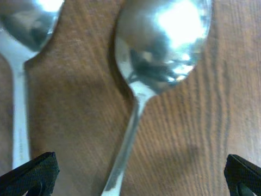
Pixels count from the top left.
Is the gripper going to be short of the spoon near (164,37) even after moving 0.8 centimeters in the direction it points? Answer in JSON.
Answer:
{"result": true}
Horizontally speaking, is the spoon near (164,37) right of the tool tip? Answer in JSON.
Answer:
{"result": true}
